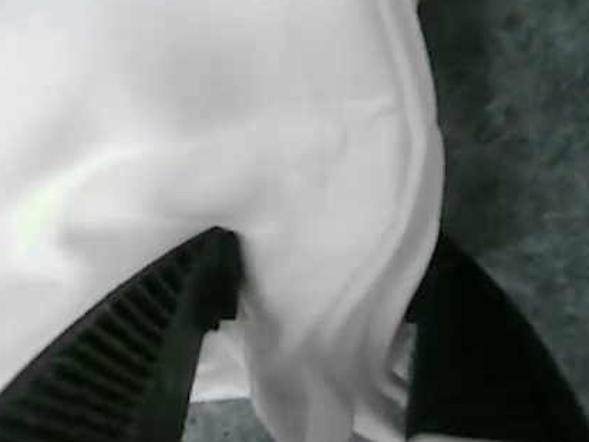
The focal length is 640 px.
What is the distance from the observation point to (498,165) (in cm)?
10.9

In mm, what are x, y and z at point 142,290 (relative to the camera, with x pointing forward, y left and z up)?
(108, 25, -12)

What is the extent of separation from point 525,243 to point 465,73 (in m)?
0.032

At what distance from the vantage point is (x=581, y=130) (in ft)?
0.343

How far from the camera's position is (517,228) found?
113 millimetres

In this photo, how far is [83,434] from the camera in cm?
8.4

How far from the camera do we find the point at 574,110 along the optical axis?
0.103m

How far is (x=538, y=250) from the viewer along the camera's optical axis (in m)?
0.115

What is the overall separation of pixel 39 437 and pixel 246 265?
0.173 feet

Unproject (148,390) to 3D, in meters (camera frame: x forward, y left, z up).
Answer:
(0.092, 0.021, -0.024)

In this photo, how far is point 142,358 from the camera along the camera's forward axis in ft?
0.317

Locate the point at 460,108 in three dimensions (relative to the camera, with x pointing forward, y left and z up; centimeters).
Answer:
(10.7, -2.7, 1.8)

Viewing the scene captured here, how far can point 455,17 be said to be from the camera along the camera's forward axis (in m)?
0.101

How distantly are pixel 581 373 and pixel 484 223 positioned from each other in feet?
0.114

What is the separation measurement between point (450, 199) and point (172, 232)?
2.11 inches

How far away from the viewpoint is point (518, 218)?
0.369 ft
